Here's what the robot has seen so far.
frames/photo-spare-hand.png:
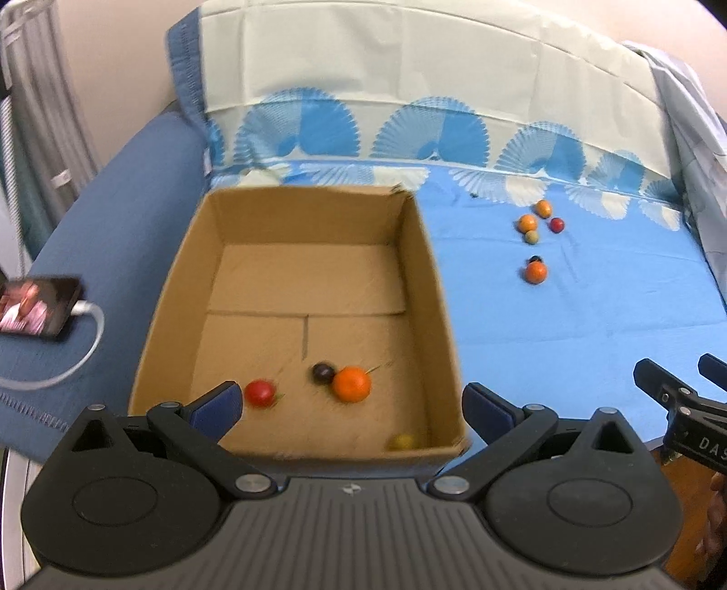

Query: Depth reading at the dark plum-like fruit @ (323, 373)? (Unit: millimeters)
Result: 348 mm
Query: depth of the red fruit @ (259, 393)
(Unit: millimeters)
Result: 327 mm
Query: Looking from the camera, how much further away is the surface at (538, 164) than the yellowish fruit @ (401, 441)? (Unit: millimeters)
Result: 371 mm
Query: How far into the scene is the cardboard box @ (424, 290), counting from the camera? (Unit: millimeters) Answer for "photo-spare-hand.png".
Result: 368 mm
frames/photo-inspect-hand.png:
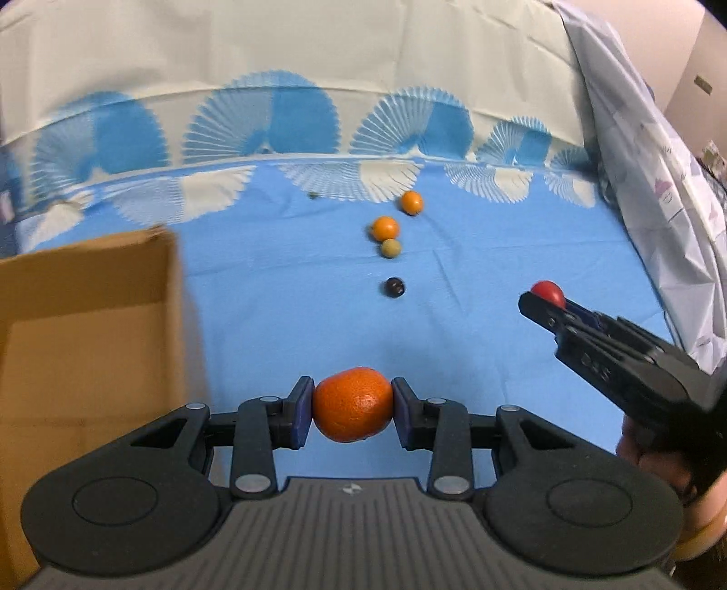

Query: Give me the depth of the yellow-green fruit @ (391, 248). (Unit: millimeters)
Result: 445 mm
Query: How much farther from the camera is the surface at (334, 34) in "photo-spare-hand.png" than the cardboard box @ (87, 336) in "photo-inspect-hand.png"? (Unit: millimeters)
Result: 209 mm
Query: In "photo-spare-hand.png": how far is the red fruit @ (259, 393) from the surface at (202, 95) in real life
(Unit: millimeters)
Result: 596 mm
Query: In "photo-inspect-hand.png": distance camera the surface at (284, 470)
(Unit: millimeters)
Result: 281 mm
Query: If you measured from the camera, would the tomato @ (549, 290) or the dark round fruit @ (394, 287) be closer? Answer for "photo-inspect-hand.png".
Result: the tomato
